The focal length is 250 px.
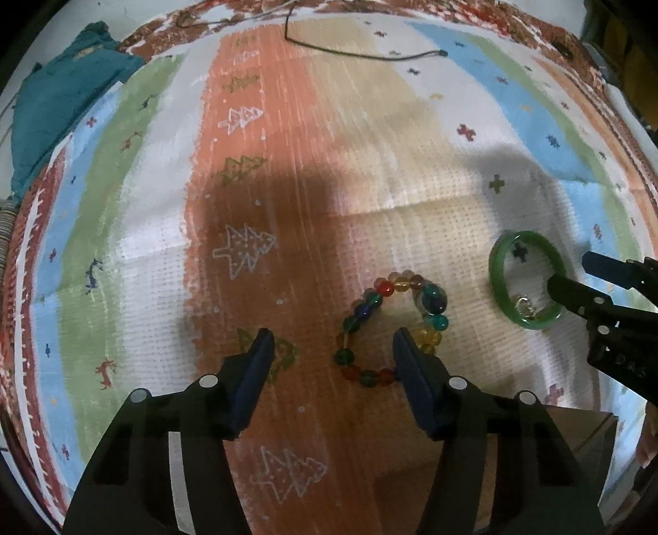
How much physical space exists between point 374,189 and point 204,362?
0.495 ft

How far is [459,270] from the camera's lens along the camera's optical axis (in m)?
0.146

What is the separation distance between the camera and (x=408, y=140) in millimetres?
172

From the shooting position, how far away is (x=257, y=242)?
5.90 inches

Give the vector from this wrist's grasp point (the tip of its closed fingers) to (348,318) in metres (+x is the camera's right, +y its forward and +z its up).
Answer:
(0.008, 0.006, 0.009)

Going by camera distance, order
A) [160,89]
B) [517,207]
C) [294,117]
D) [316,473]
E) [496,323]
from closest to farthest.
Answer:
1. [316,473]
2. [496,323]
3. [517,207]
4. [294,117]
5. [160,89]

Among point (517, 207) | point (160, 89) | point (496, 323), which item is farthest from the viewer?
point (160, 89)

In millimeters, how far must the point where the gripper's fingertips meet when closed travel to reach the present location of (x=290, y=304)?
30

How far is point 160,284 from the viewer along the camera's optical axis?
13.9cm

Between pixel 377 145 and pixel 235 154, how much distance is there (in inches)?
4.27

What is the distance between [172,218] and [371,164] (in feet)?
0.483

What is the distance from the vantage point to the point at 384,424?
0.390ft

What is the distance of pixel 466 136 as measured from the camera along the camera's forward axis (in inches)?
6.85

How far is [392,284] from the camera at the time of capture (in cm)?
14.3

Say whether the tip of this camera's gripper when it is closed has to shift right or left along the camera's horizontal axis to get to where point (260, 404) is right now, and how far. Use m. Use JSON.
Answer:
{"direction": "left", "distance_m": 0.039}

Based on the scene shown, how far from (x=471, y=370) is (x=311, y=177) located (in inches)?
6.34

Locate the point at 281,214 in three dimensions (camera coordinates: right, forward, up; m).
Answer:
(-0.033, 0.155, 0.036)

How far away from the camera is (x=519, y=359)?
0.128m

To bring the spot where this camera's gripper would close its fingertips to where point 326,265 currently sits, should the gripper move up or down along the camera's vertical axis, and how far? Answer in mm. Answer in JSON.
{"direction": "up", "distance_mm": 38}

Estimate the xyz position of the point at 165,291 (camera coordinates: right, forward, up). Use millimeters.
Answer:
(-108, 138, -13)

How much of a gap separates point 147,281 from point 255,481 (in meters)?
0.144

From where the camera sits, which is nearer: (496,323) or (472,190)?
(496,323)

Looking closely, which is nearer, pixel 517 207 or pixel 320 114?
pixel 517 207

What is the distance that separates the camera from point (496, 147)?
0.562ft

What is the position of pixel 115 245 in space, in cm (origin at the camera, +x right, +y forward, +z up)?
(-17.3, 14.5, 2.1)

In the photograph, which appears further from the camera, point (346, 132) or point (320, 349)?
point (346, 132)

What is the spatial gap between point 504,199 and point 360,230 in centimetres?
12.0
